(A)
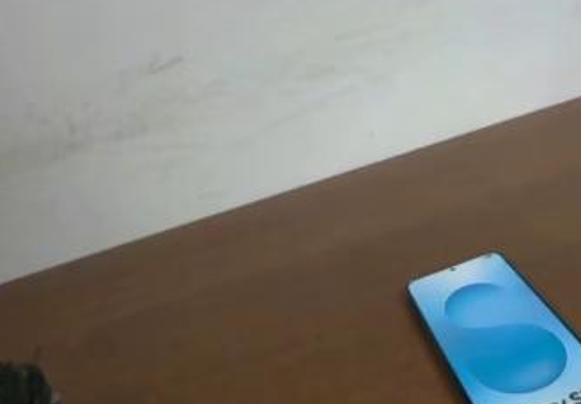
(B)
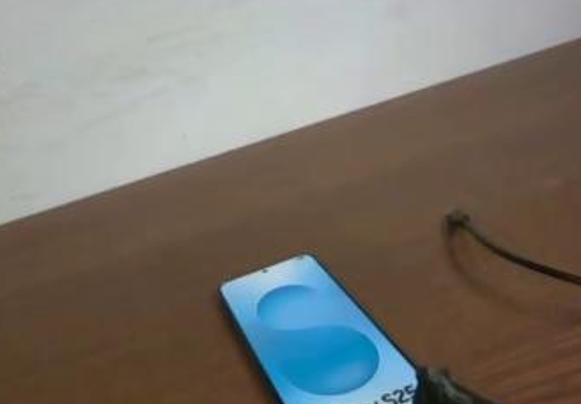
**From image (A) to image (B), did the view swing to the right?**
yes

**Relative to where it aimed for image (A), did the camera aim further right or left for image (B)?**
right

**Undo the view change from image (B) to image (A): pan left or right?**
right

